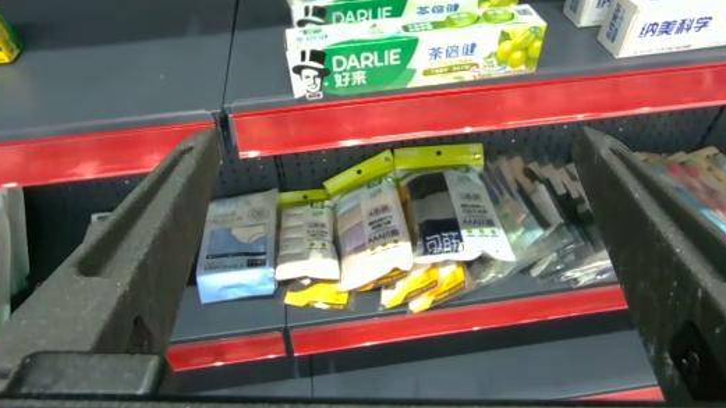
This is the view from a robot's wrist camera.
Query: Is the green-and-yellow toothpaste box at (350,60) more than 4 cm wide, edge to edge?
Result: yep
Query: I'd like the real length of the green-and-yellow toothpaste box at (350,60), please. Answer in cm.
Result: 22.2
Query: The white box at (672,18) — depth, in cm?
Result: 40.0
